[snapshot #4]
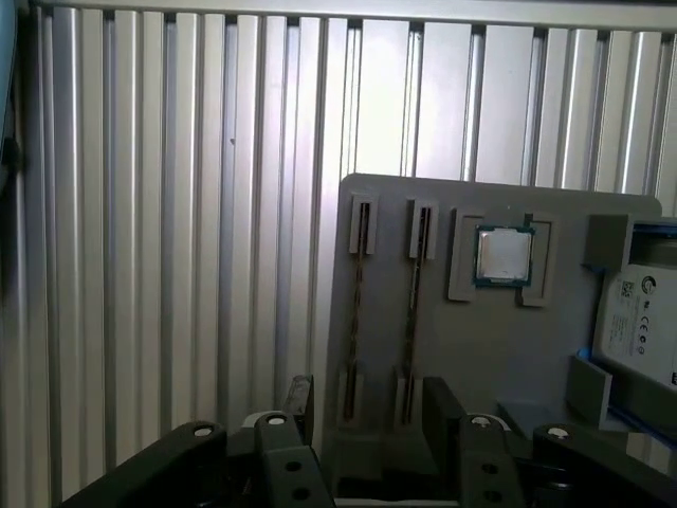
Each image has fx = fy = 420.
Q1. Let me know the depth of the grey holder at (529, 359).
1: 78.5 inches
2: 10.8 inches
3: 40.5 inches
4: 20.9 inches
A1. 2: 10.8 inches

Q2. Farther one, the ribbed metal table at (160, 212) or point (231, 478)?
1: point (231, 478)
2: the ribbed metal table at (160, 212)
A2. 2: the ribbed metal table at (160, 212)

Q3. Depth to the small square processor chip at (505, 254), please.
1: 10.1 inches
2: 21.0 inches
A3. 1: 10.1 inches

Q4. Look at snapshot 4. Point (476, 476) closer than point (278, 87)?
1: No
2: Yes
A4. 2: Yes

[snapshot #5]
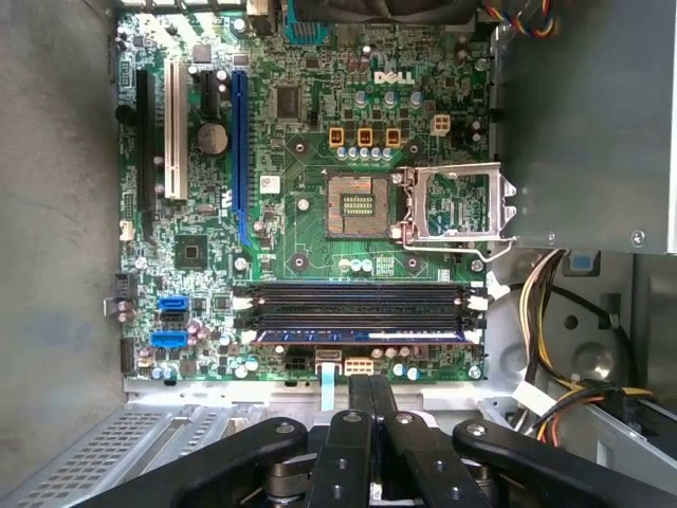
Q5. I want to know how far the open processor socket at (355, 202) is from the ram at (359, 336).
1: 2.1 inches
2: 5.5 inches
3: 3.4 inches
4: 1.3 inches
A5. 3: 3.4 inches

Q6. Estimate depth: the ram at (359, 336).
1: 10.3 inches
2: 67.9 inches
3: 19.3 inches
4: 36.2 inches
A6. 1: 10.3 inches

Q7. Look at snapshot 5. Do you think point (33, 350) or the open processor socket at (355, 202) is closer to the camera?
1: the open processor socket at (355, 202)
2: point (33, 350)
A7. 2: point (33, 350)

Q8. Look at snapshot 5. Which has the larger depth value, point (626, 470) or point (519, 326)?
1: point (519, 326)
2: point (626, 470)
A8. 1: point (519, 326)

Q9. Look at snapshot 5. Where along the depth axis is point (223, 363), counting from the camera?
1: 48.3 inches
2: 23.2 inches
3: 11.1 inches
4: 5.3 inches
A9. 3: 11.1 inches

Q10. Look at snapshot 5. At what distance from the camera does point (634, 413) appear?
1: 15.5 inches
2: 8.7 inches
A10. 2: 8.7 inches

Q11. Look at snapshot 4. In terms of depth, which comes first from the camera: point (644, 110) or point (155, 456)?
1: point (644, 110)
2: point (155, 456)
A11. 2: point (155, 456)

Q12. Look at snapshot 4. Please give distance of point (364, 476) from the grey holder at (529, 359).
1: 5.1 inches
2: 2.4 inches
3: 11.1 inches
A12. 1: 5.1 inches

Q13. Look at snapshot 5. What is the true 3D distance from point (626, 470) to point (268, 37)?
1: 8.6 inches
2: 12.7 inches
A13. 2: 12.7 inches

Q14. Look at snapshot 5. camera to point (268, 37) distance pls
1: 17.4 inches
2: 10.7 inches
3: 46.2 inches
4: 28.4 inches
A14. 2: 10.7 inches

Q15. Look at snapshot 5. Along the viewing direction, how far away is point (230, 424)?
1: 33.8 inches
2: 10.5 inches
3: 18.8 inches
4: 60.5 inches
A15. 2: 10.5 inches

